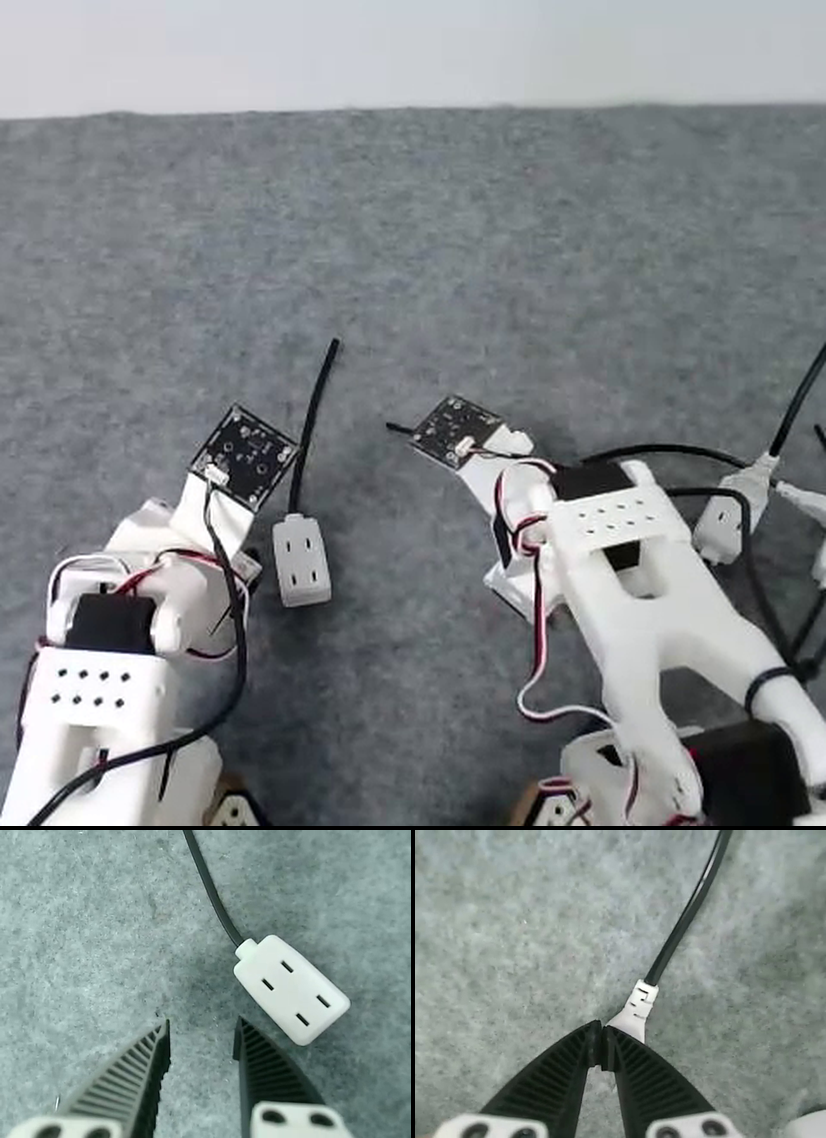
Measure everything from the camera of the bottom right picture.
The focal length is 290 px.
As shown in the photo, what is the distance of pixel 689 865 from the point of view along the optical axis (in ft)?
0.34

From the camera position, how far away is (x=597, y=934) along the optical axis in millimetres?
112

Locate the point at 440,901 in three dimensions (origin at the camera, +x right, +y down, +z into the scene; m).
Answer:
(-0.069, -0.030, 0.106)

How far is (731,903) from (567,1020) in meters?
0.08

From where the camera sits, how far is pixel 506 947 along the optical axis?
0.373ft

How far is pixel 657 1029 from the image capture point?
13.1 cm

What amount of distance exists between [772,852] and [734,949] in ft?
0.12

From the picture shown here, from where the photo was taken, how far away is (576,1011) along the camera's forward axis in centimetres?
12.6

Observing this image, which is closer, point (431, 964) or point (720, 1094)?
point (431, 964)

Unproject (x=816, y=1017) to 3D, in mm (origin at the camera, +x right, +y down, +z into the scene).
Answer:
(85, 15, 129)

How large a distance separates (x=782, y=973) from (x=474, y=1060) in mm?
142

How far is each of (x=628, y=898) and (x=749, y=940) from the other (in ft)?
0.17

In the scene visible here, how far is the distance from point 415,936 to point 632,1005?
0.294 feet

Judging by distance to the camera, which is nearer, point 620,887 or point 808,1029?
point 620,887

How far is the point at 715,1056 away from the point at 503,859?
12.0 cm

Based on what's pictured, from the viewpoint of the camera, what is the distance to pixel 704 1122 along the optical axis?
7.5 cm

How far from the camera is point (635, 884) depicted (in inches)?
4.14

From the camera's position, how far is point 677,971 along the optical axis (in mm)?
119

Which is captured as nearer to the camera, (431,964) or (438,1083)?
(431,964)

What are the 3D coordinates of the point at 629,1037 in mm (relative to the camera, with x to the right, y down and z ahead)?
(1, 21, 113)

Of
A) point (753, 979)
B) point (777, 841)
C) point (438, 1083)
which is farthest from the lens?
point (438, 1083)

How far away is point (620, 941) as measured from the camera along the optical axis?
114 mm

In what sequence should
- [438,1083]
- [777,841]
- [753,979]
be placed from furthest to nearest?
[438,1083] → [753,979] → [777,841]
